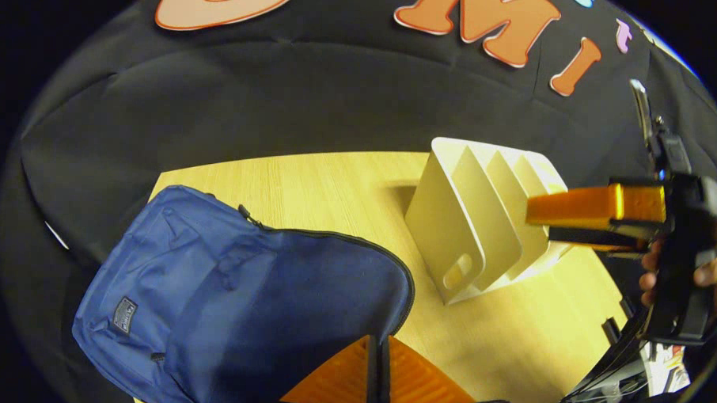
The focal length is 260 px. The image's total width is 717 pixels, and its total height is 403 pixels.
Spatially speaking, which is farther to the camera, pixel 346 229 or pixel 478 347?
pixel 346 229

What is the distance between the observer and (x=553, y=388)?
0.780 ft

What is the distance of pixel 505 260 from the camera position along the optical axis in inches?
13.68

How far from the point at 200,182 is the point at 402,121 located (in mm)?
513

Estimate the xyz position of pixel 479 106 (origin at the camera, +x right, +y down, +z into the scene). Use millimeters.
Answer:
(317, -305, 586)

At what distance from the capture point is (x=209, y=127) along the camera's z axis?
0.47 metres

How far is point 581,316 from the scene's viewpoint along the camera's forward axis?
1.199ft

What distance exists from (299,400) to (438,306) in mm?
366

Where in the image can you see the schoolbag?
[237,305]

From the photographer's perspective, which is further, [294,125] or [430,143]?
[430,143]

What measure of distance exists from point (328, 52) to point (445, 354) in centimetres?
62.6

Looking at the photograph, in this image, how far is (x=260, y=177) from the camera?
0.56 metres

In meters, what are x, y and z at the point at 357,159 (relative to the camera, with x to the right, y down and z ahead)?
(-0.004, -0.127, 0.661)

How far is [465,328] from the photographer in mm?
342

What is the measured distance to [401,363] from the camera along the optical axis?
0.10 metres

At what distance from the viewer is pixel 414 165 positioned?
0.68 meters

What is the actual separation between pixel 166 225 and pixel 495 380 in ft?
1.85

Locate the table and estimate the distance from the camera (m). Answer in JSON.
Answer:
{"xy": [499, 335], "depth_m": 0.335}

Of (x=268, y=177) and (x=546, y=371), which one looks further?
(x=268, y=177)
